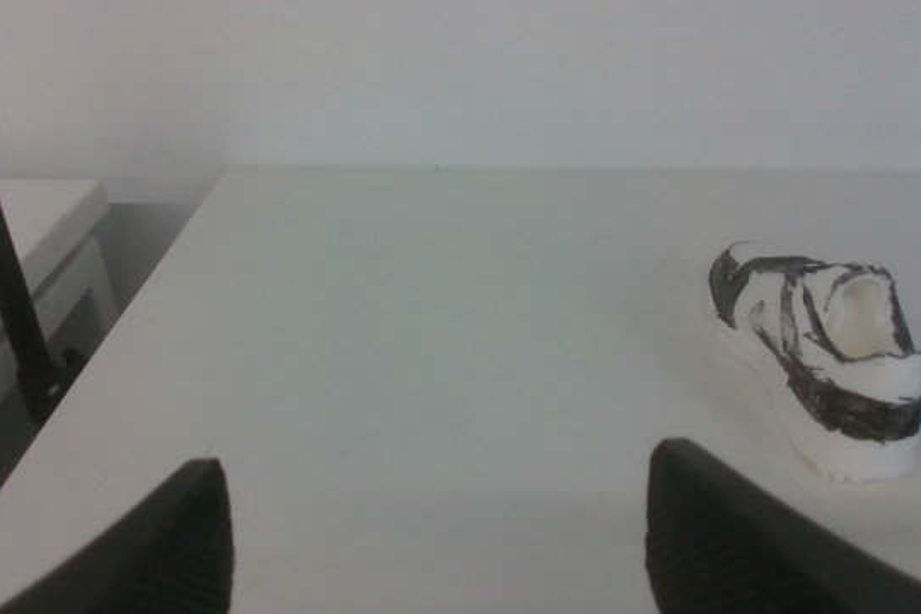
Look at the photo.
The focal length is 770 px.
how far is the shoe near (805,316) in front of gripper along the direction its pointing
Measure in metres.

For the fingertips to be even with the shoe near (805,316), the arm must advance 0.200 metres.

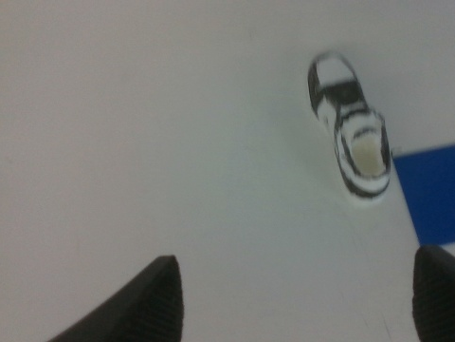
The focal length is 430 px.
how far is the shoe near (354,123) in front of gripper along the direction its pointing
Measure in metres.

For the fingertips to be even with the shoe near (354,123), the arm must advance 0.261 metres.

